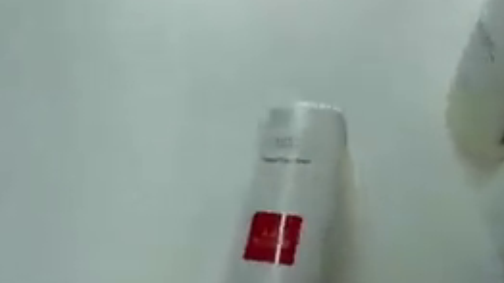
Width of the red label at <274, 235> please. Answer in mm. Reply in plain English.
Edge to edge, the red label at <274, 235> spans 14 millimeters.

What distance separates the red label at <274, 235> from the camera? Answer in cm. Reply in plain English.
The camera is separated from the red label at <274, 235> by 11.5 centimeters.

